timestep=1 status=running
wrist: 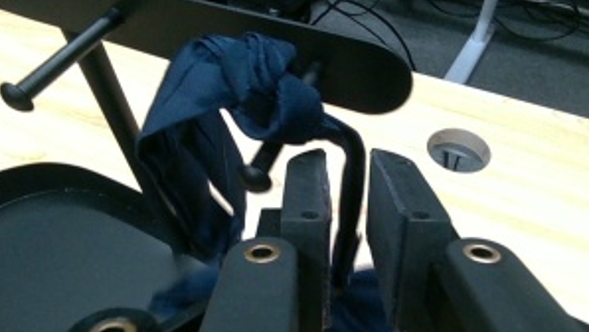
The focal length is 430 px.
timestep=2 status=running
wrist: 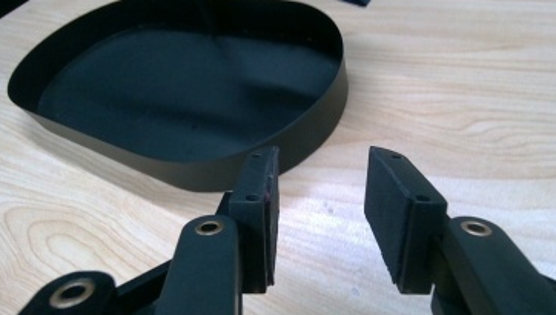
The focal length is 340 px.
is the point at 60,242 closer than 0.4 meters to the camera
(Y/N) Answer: Y
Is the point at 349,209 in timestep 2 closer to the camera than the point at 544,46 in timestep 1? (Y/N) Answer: Y
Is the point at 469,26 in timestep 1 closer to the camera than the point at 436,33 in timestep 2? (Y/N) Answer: N
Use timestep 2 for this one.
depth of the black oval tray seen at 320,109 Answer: 0.18 meters
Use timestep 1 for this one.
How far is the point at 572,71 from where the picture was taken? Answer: 1.44 meters
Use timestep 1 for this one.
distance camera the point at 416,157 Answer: 0.34 meters
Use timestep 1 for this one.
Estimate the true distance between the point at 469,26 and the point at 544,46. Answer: 0.28 meters
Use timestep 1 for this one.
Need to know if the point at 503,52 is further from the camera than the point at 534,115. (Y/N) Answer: Y
